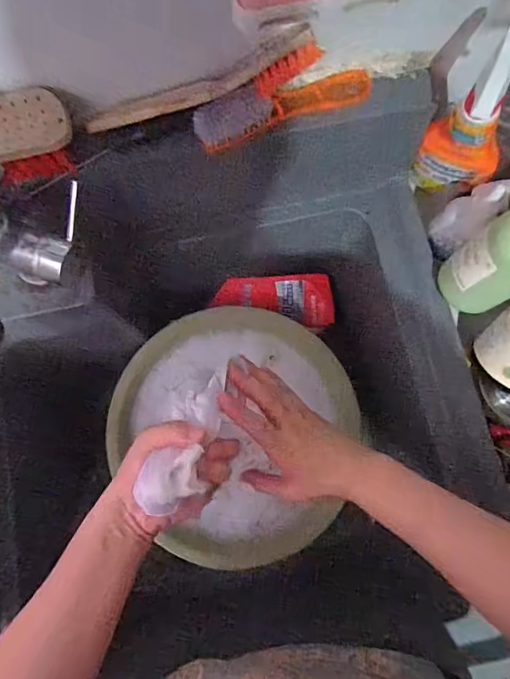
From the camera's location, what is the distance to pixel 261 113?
436 millimetres

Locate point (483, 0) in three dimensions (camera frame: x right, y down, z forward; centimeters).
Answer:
(22.7, -33.7, 43.8)

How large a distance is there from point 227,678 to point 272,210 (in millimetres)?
507

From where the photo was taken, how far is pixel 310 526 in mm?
590

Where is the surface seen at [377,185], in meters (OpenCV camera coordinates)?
(0.155, -0.195, 0.558)

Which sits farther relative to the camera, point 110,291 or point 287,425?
point 110,291

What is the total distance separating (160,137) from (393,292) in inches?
13.37

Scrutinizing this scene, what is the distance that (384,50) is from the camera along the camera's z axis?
0.467m

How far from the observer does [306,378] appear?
0.667 m

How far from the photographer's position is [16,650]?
326mm

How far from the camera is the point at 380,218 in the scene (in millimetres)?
577

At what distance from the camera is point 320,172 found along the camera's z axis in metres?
0.549

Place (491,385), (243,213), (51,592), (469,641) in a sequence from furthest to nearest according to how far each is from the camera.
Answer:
(243,213)
(491,385)
(469,641)
(51,592)

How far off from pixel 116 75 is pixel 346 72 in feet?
0.777

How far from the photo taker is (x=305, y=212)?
59.6 centimetres

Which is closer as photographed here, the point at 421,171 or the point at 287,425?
the point at 287,425

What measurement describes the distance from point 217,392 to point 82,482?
1.038 feet

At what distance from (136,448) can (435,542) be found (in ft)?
0.891

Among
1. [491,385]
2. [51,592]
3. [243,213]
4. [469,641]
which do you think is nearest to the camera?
[51,592]

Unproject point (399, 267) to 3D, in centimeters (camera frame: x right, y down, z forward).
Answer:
(18.7, -9.4, 57.0)

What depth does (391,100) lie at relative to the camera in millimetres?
486

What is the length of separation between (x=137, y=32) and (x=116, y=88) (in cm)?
5.3

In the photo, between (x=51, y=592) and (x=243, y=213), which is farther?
(x=243, y=213)
